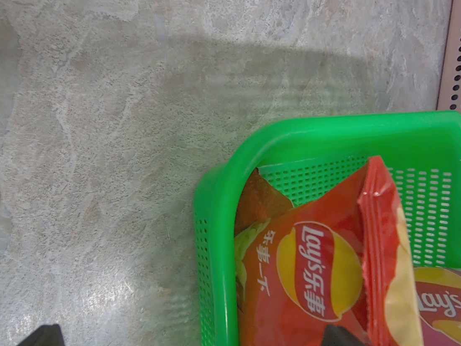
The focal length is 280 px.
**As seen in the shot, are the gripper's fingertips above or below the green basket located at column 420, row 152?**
below

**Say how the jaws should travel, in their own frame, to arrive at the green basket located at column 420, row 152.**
right by 29.0 centimeters, then down by 4.8 centimeters, then forward by 26.9 centimeters

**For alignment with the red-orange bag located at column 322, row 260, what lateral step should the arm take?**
right by 5.9 centimeters

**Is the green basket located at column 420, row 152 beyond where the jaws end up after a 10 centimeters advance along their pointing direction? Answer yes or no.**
yes

